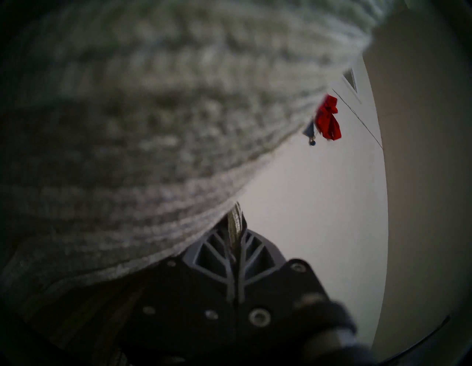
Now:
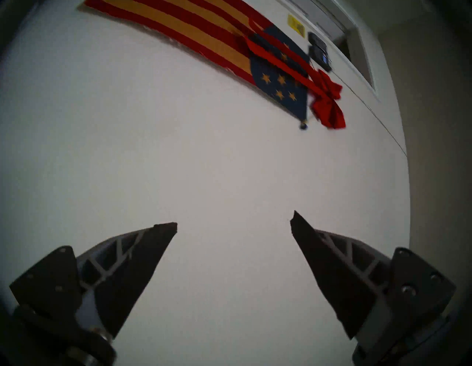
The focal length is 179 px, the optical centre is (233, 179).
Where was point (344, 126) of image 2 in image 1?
[340, 137]
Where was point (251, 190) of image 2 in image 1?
[282, 207]
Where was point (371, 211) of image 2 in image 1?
[359, 204]
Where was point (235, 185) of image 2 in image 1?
[272, 205]
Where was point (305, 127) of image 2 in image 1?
[313, 143]
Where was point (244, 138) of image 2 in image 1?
[274, 162]
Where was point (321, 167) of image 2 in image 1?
[325, 175]
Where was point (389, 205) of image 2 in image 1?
[371, 196]
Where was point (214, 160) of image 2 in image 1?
[256, 187]
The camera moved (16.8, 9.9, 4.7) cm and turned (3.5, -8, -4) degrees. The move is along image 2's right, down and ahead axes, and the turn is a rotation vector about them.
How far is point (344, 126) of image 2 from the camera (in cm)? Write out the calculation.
Match in image 1: (340, 137)
Lens distortion: too large to triangulate
Estimated depth ≈ 67.1 cm
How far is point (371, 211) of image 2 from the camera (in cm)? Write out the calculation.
Match in image 1: (359, 204)
Lens distortion: too large to triangulate
Estimated depth ≈ 77.0 cm
